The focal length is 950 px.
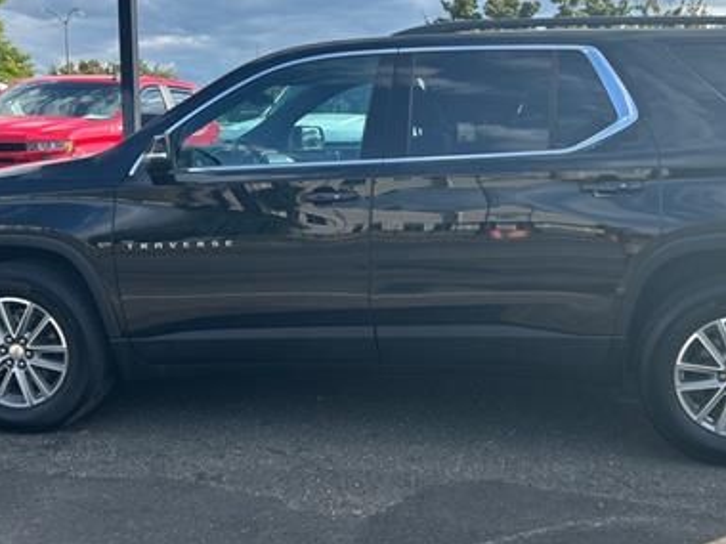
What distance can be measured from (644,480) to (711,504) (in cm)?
34

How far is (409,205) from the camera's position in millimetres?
4282

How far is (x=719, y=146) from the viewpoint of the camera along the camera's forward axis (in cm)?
407

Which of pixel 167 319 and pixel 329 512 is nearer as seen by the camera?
pixel 329 512

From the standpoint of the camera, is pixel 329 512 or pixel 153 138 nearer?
pixel 329 512

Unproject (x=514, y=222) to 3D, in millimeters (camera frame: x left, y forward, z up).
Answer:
(-676, 4190, 221)

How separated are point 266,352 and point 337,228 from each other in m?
0.69

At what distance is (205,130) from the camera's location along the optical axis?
180 inches

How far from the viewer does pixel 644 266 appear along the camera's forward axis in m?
4.12

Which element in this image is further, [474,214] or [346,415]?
[346,415]

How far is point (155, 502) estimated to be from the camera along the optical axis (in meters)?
4.06

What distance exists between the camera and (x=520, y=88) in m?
4.30

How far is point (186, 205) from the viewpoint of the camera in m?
4.50

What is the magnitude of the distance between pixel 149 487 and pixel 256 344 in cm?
79

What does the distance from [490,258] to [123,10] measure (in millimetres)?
5796

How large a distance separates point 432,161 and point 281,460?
1549mm

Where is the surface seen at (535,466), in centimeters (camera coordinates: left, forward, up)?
(-78, 426, -88)

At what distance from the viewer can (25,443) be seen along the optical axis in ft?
15.7

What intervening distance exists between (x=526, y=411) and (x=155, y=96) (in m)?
7.43

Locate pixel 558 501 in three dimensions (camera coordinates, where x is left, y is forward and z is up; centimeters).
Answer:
(-81, 390, -95)

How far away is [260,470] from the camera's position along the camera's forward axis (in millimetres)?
4351
